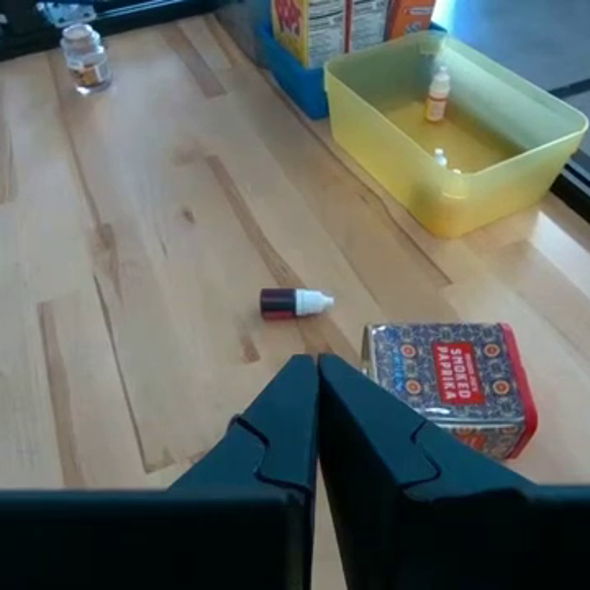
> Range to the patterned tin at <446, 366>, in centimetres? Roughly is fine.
approx. 28 cm
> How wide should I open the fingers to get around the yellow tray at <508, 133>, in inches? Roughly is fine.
approx. 8 in
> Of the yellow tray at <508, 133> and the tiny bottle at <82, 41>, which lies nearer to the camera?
the yellow tray
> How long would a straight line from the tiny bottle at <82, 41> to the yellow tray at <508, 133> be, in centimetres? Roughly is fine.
approx. 42 cm
